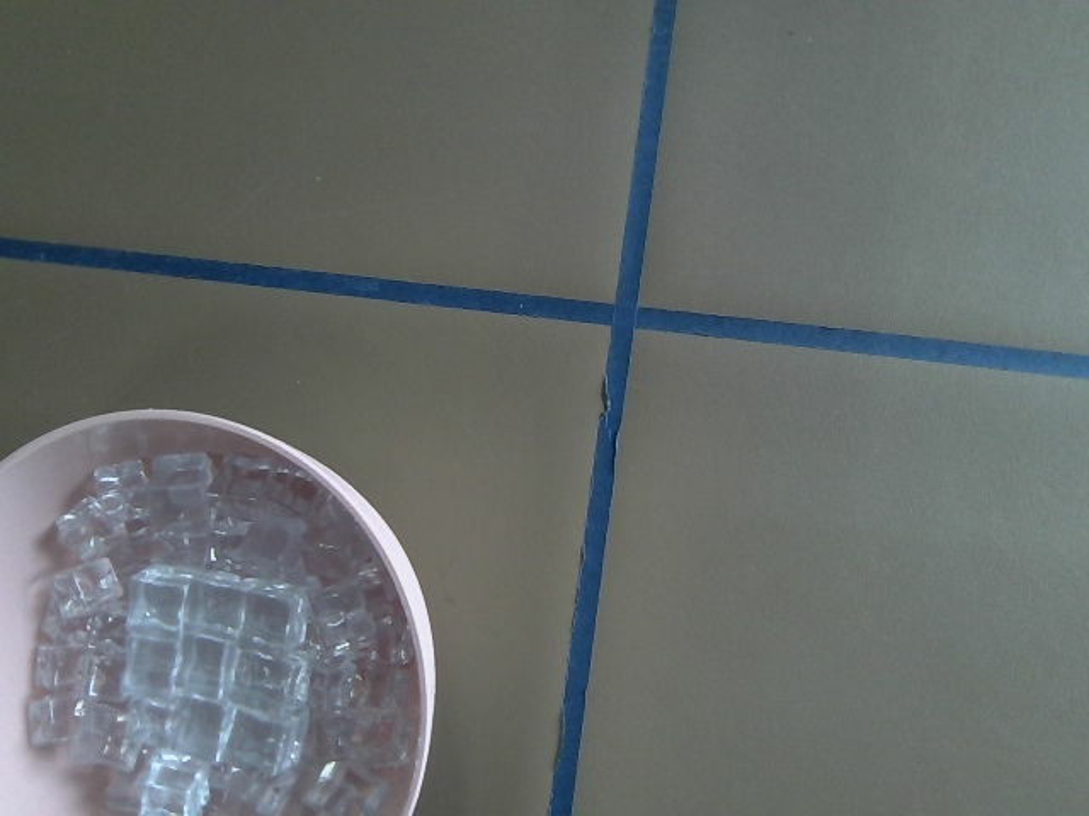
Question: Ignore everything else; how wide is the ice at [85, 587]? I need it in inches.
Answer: 1.1 in wide.

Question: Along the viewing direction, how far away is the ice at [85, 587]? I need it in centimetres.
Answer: Roughly 32.9 cm.

